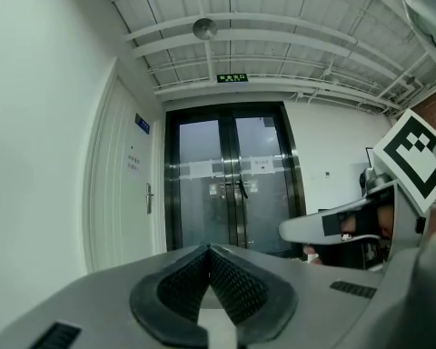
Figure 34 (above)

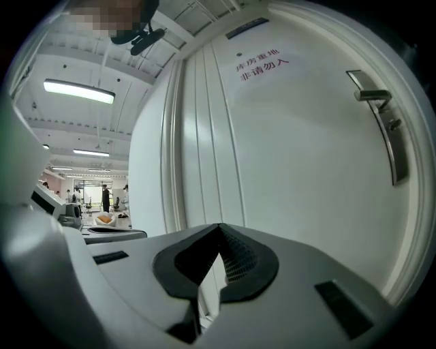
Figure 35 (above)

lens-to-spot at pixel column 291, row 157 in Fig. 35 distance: 0.2 m.
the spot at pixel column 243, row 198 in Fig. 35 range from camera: 0.3 m.
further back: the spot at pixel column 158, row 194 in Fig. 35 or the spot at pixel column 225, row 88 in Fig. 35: The spot at pixel column 158, row 194 in Fig. 35.
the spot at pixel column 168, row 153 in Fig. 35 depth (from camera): 0.5 m.
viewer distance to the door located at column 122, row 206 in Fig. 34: 0.9 m.
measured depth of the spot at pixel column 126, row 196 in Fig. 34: 1.0 m.
